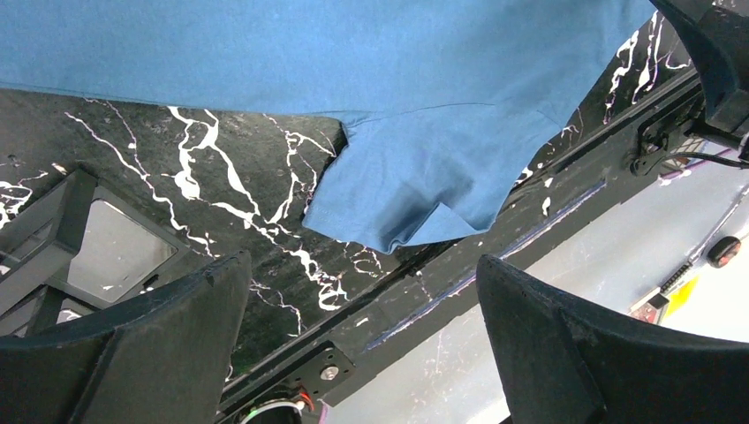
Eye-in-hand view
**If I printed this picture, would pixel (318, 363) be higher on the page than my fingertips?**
no

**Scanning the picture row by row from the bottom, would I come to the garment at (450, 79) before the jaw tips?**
no

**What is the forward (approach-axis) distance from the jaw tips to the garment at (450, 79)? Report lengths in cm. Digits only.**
16.5

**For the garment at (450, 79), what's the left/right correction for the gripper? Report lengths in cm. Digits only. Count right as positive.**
+6.1

